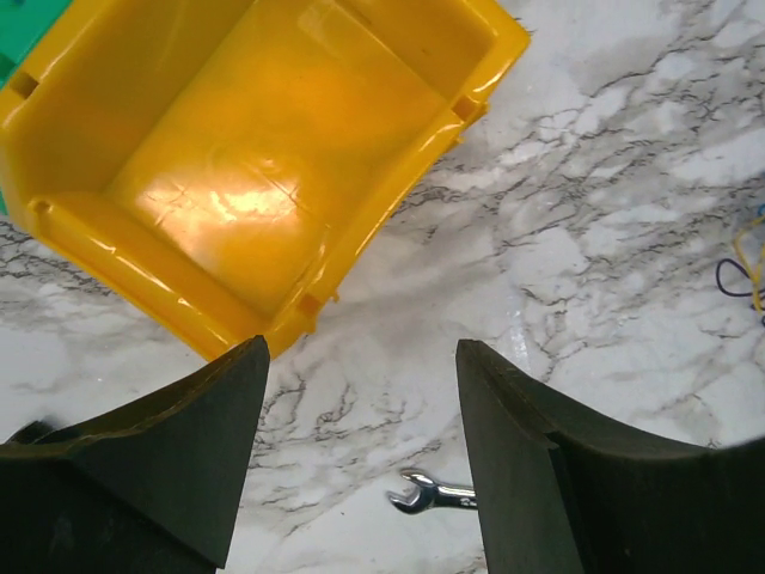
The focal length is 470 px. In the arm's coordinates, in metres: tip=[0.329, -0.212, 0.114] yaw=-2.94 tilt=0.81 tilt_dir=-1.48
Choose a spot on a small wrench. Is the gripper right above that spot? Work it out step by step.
Small wrench: pixel (428, 495)
Spot straight below the gripper: (352, 314)
Gap right in the picture ≈ 0.041 m
Gap up in the picture ≈ -0.102 m
Picture right, in the arm's axes = (cos(yaw), sin(yaw)) = (cos(-2.94), sin(-2.94)) = (-0.980, -0.200)
Picture up, in the arm's axes = (-sin(yaw), cos(yaw)) = (0.200, -0.980)
Move = gap right * picture right + gap up * picture up = 0.041 * (-0.980, -0.200) + (-0.102) * (0.200, -0.980) = (-0.061, 0.092) m
New position = tip + move = (0.329, -0.212) + (-0.061, 0.092) = (0.268, -0.120) m
Distance to move = sqrt((-0.061)^2 + 0.092^2) = 0.110 m
Lined up (within 0.02 m)? 0.110 >= 0.02, so no
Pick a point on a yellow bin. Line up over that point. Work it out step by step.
Yellow bin: pixel (210, 152)
Spot straight below the gripper: (352, 314)
Gap right in the picture ≈ -0.068 m
Gap up in the picture ≈ 0.081 m
Picture right, in the arm's axes = (cos(yaw), sin(yaw)) = (cos(-2.94), sin(-2.94)) = (-0.980, -0.200)
Picture up, in the arm's axes = (-sin(yaw), cos(yaw)) = (0.200, -0.980)
Move = gap right * picture right + gap up * picture up = -0.068 * (-0.980, -0.200) + 0.081 * (0.200, -0.980) = (0.083, -0.066) m
New position = tip + move = (0.329, -0.212) + (0.083, -0.066) = (0.412, -0.278) m
Distance to move = sqrt(0.083^2 + (-0.066)^2) = 0.106 m
Lined up before the move (within 0.02 m)? 0.106 >= 0.02, so no
